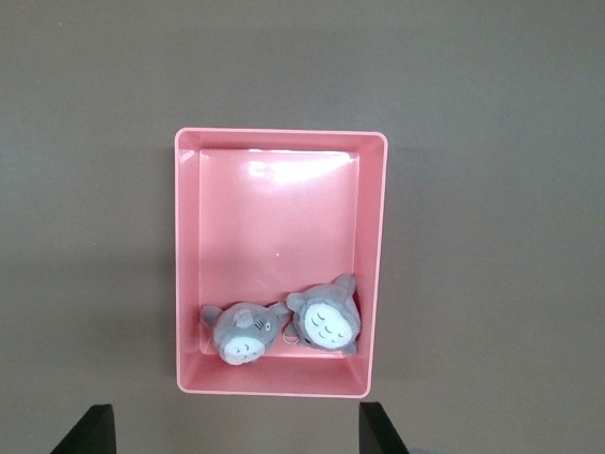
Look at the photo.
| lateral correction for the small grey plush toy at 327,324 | Right |
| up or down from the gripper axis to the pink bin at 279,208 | Up |
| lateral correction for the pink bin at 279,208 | Right |
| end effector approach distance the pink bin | 17 in |
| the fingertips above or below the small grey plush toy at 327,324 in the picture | Below |
